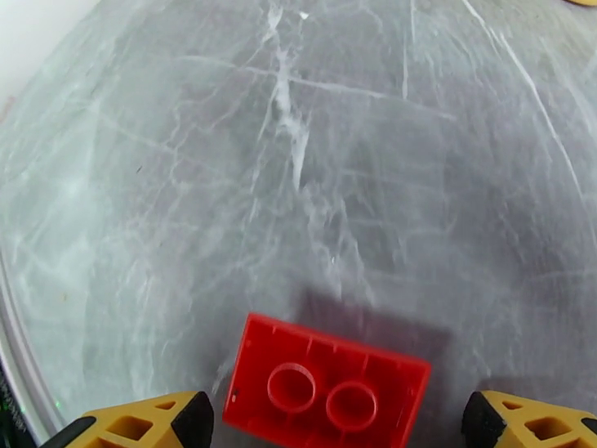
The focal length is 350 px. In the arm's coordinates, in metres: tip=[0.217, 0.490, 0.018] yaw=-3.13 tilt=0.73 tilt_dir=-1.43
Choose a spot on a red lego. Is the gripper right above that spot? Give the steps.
Red lego: at (334, 400)
Where the gripper would land: (343, 414)
Offset right in the picture ~ -0.001 m
Offset up in the picture ~ 0.007 m
Picture right, in the arm's axes = (cos(yaw), sin(yaw)) = (cos(-3.13), sin(-3.13)) = (-1.000, -0.012)
Picture up, in the arm's axes = (-sin(yaw), cos(yaw)) = (0.012, -1.000)
Move = offset right * picture right + offset up * picture up = -0.001 * (-1.000, -0.012) + 0.007 * (0.012, -1.000) = (0.001, -0.007) m
Goal = tip + move = (0.217, 0.490) + (0.001, -0.007) = (0.218, 0.483) m
Length of the move = sqrt(0.001**2 + (-0.007)**2) = 0.007 m
Lined up (within 0.02 m)? 0.007 < 0.02, so yes
